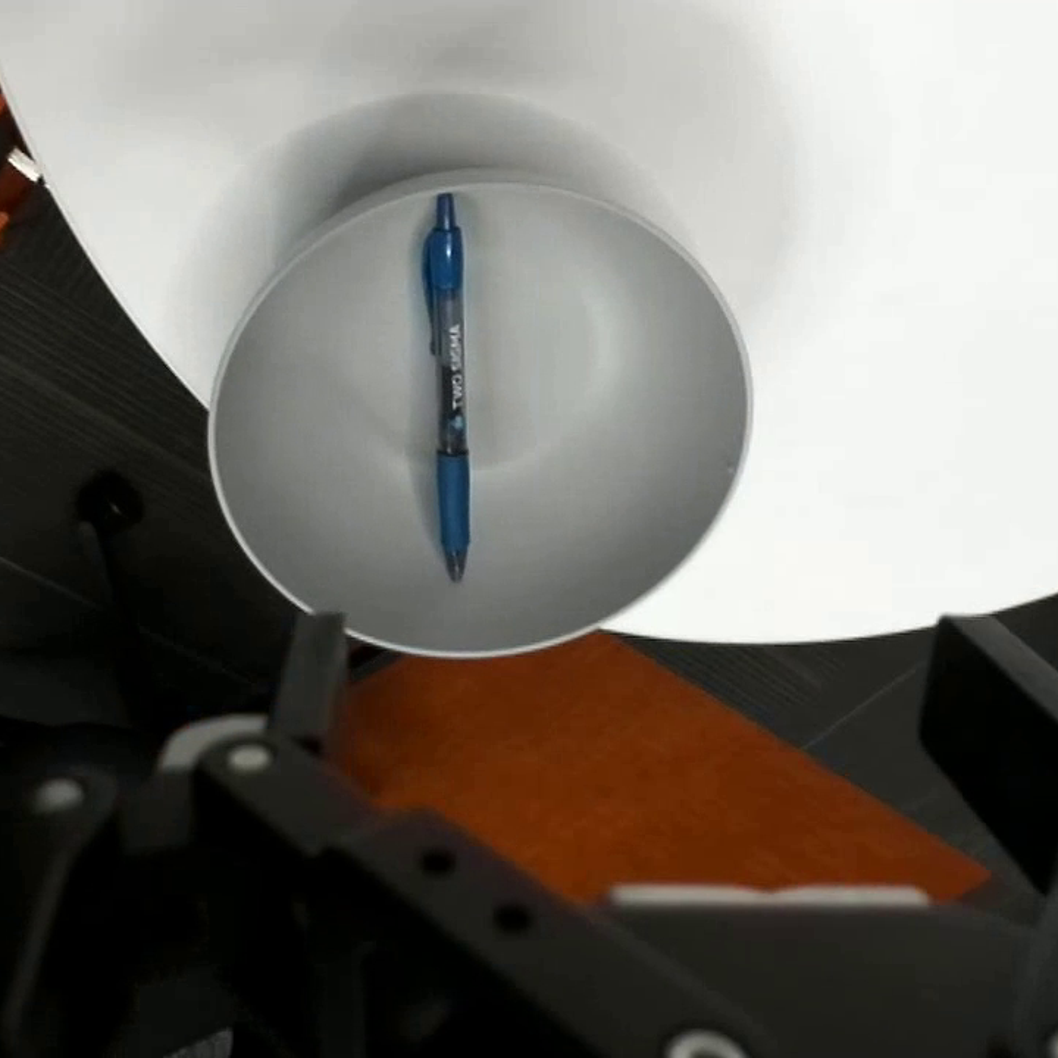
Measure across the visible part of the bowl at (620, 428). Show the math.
Actual span ~ 16.7 cm
Edges: (399, 649), (557, 186)
Span in the image = sqrt((557 - 399)**2 + (649 - 186)**2) = 489 px
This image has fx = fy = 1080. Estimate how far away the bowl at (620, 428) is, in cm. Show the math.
Distance from the camera = focal length * actual span / span in the image = 1080 * 16.7 / 489 = 36.9 cm
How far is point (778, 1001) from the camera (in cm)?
8.4
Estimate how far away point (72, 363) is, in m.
1.121
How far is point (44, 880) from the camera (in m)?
0.095
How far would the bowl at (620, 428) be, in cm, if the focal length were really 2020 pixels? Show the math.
Distance from the camera = focal length * actual span / span in the image = 2020 * 16.7 / 489 = 69.0 cm
